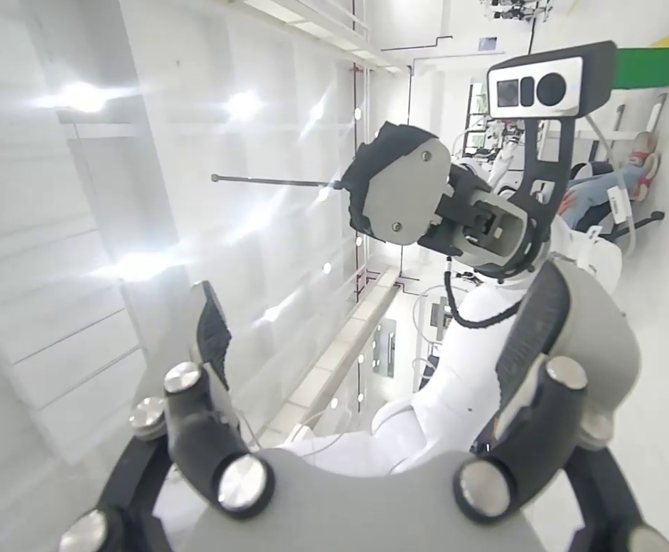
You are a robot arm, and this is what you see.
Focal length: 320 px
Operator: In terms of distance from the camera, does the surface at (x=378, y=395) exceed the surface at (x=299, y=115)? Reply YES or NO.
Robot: YES.
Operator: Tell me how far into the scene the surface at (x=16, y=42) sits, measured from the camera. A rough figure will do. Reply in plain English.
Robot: I'd say 244 cm.
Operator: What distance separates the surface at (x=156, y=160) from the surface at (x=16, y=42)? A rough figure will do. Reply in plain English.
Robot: It comes to 133 cm.
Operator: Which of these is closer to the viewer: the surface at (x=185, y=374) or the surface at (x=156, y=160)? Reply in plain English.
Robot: That would be the surface at (x=185, y=374).
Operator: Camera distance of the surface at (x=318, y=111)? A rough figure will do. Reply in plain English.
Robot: That's 634 cm.
